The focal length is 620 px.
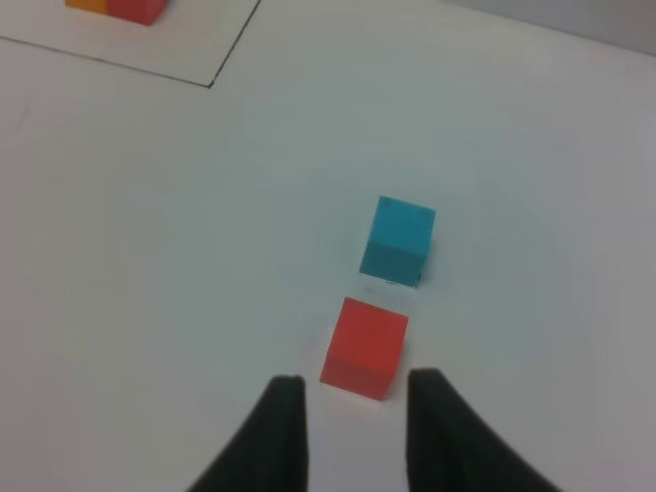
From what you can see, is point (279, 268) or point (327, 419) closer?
point (327, 419)

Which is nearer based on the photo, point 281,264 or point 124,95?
point 281,264

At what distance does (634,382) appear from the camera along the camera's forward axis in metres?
0.411

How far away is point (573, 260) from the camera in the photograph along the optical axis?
18.49 inches

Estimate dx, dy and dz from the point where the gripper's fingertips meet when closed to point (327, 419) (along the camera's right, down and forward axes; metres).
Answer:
(-0.004, 0.071, 0.245)

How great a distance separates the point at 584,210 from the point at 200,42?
1.186 ft

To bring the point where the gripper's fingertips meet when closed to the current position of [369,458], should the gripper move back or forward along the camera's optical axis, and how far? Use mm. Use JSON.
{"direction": "forward", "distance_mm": 234}

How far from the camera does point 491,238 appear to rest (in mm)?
471

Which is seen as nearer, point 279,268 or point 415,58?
point 279,268

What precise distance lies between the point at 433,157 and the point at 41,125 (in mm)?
306

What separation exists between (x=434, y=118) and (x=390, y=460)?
309 millimetres

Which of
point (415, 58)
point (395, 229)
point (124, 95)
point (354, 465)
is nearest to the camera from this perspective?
point (354, 465)

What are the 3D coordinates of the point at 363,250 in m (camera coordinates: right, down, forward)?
(0.024, 0.003, 0.446)

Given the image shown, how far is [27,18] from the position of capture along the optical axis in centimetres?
55.1

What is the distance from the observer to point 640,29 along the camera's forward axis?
2.141ft

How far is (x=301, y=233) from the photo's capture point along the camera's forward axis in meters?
0.447

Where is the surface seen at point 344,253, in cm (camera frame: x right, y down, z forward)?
(1.0, 0.5, 44.2)

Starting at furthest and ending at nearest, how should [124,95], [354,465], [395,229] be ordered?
[124,95] > [395,229] > [354,465]

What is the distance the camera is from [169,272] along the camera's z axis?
0.412m

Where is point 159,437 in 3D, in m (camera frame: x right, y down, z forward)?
(-0.029, 0.033, 0.108)

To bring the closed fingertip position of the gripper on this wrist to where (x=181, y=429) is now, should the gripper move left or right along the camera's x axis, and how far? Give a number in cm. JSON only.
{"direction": "left", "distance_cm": 8.4}

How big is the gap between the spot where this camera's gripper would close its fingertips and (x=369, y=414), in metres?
0.261

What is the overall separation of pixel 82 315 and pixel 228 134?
7.40 inches

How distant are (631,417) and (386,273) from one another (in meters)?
0.333

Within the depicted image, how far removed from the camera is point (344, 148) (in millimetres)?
508

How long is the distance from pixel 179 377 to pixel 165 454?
26.7cm

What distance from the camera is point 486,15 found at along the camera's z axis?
0.664 m
